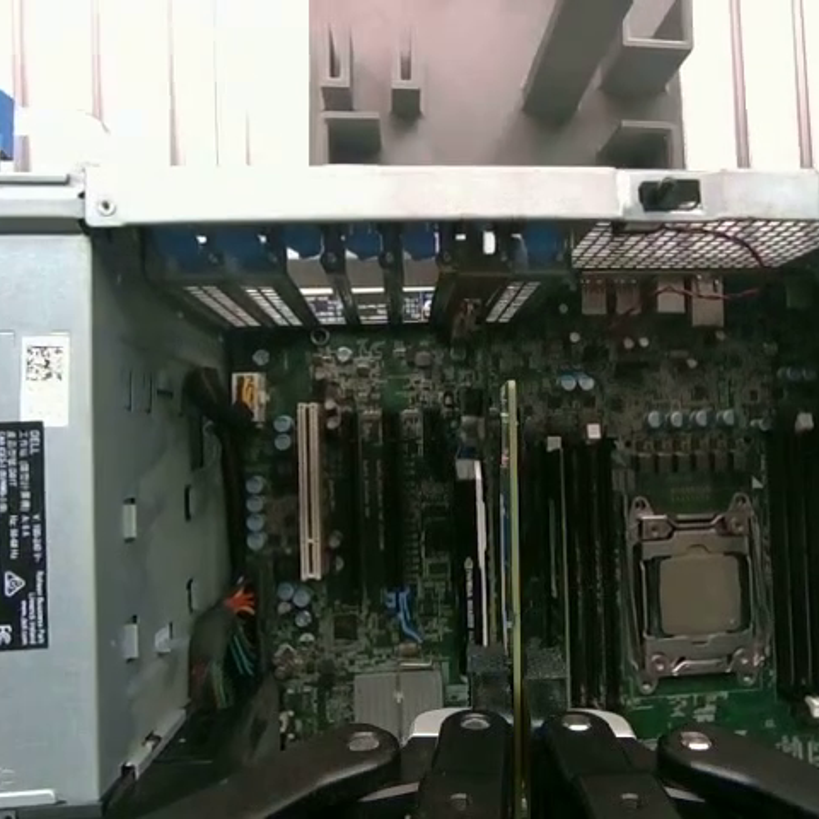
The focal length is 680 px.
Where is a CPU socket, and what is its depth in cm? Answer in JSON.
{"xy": [698, 584], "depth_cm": 35.3}
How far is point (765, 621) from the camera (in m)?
0.36
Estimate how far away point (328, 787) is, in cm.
8.6
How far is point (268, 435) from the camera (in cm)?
34.0
